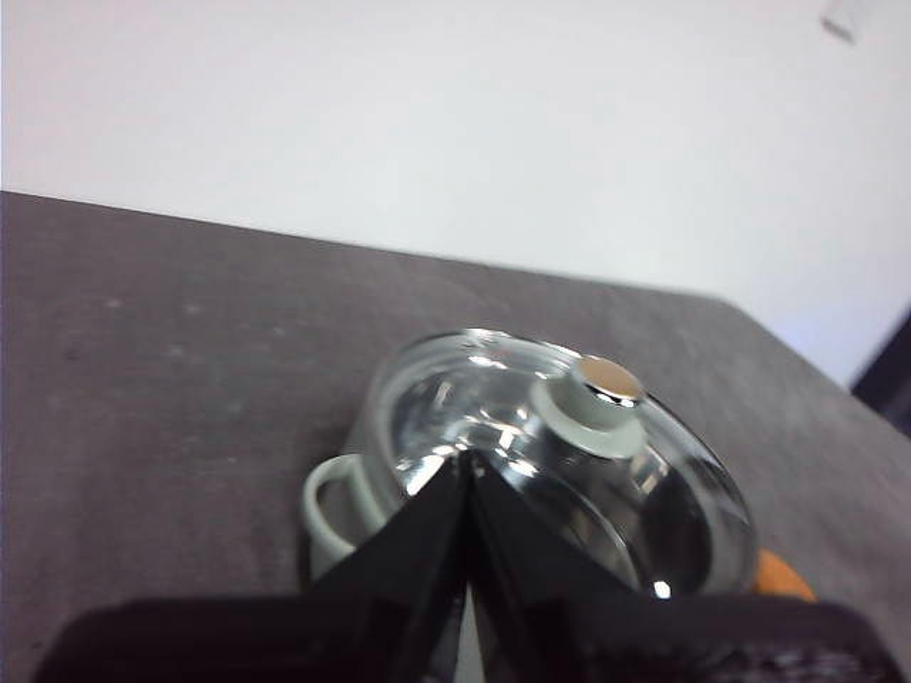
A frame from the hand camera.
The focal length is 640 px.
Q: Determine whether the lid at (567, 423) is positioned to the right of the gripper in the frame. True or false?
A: true
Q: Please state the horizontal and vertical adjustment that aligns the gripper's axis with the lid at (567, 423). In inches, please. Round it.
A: In the gripper's own frame, pointing the fingers straight at the lid at (567, 423) calls for a shift of 2 in right and 4 in down.
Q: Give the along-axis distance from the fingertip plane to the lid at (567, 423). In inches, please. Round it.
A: Along the gripper's pointing direction, the lid at (567, 423) lies ahead of the fingertips by 8 in.
